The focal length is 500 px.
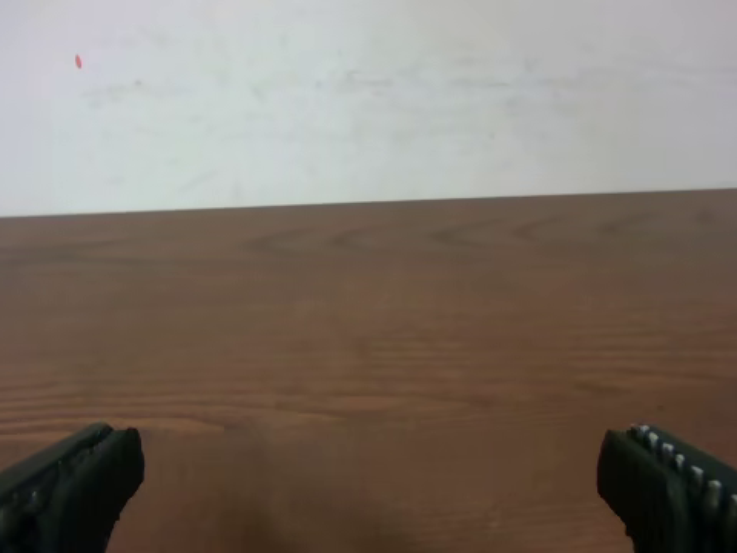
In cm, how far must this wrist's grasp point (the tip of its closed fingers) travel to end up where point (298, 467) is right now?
21.4

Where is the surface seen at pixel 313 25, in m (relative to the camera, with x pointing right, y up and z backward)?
(-0.057, 0.262, -0.520)

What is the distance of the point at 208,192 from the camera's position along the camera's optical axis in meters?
0.595

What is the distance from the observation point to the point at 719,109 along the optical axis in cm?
62.6

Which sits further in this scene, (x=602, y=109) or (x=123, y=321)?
(x=602, y=109)

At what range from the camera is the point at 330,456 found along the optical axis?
0.977ft

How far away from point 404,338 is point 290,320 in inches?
3.74

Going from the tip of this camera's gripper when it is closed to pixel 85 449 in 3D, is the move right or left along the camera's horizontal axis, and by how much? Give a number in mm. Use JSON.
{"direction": "left", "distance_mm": 48}

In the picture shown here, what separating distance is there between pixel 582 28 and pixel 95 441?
63.2cm

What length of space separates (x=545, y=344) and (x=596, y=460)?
11.0 centimetres

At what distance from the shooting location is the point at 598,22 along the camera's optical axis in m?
0.555

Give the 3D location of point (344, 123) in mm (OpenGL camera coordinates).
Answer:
(-27, 176, -575)

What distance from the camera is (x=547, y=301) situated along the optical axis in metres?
0.441

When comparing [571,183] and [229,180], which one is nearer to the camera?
[229,180]

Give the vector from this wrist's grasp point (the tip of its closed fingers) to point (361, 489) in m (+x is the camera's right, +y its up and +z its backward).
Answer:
(-0.004, -0.085, -0.183)

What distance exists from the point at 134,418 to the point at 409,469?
0.585 ft

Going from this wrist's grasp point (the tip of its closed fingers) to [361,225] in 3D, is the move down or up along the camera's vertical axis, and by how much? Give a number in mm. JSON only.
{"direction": "up", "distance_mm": 93}

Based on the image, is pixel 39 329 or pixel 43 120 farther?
pixel 43 120

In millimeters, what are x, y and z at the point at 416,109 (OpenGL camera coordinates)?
(56, 193, -577)

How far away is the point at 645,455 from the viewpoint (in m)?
0.087

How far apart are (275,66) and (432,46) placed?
17.2 centimetres

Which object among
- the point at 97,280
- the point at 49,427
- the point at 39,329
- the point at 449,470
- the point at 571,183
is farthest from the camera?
the point at 571,183

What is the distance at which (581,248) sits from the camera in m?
0.529

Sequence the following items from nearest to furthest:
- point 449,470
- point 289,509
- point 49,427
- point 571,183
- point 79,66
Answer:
point 289,509 → point 449,470 → point 49,427 → point 79,66 → point 571,183

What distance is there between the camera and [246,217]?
584 millimetres

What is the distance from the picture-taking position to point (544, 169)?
636mm

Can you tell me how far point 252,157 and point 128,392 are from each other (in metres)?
0.326
